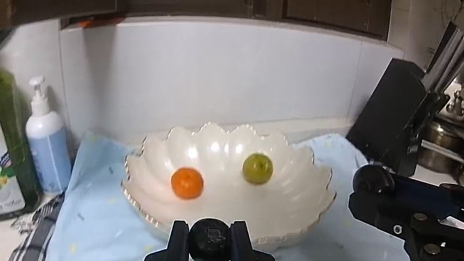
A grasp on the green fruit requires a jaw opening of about 4.7cm.
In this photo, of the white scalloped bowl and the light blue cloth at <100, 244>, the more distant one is the white scalloped bowl.
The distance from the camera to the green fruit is 42.7cm.
